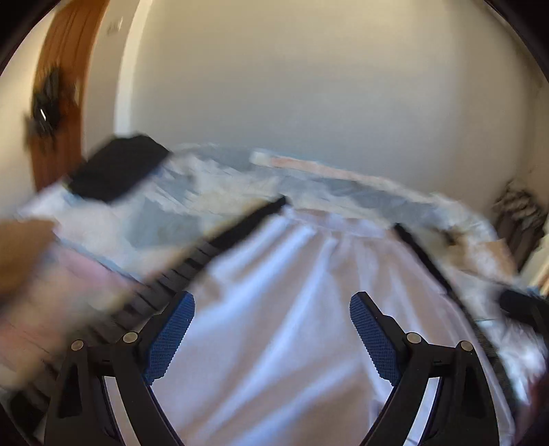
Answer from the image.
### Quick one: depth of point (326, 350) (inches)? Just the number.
9

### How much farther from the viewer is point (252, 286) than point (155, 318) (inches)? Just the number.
9

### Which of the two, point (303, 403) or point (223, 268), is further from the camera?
point (223, 268)

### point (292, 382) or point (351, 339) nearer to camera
point (292, 382)

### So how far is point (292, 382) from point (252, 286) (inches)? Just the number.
6

